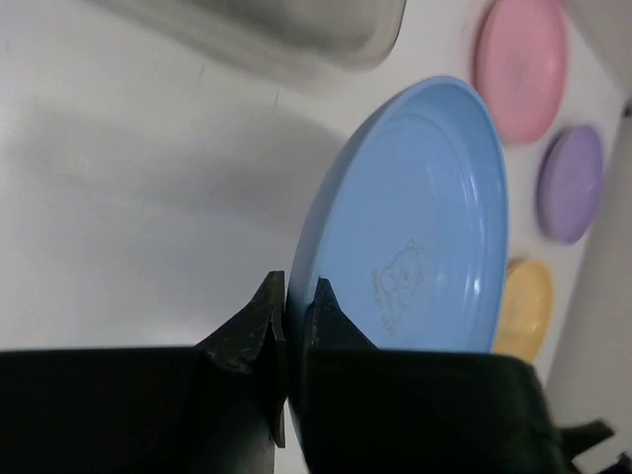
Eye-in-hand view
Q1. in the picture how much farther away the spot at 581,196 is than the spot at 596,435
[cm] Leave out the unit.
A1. 30.8

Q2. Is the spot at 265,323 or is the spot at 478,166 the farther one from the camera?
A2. spot at 478,166

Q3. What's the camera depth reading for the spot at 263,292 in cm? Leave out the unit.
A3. 11.9

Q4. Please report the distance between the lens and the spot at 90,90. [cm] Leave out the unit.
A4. 24.3

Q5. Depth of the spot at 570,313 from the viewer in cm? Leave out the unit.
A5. 77.7

